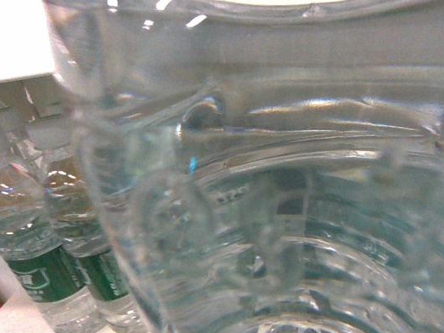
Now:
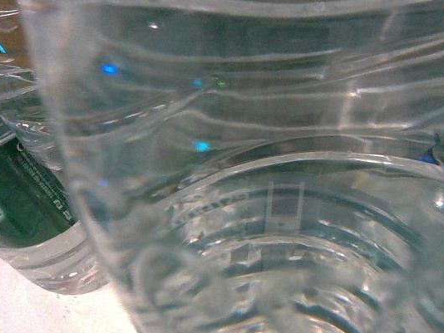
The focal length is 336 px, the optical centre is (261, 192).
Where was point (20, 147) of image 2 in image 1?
[61, 250]
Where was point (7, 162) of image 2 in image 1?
[55, 257]
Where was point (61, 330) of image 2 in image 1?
out of view
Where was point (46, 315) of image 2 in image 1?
out of view
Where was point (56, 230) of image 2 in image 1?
[71, 292]
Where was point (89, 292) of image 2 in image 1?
out of view
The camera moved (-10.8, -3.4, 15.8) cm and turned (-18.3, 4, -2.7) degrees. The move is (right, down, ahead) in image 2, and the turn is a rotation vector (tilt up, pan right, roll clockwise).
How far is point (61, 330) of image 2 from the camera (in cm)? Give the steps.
Same point in image 1: out of view, so can't triangulate
Estimated depth ≈ 19.4 cm
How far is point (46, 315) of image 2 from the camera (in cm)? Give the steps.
Same point in image 1: out of view, so can't triangulate
Estimated depth ≈ 20.1 cm
